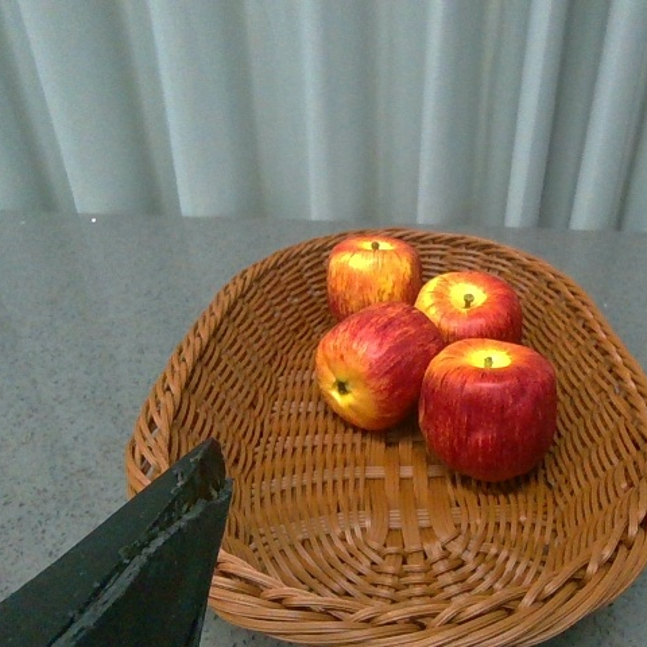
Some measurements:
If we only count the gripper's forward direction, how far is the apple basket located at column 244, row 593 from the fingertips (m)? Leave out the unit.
0.025
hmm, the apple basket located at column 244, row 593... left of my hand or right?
left
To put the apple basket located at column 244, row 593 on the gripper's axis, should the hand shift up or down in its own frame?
down
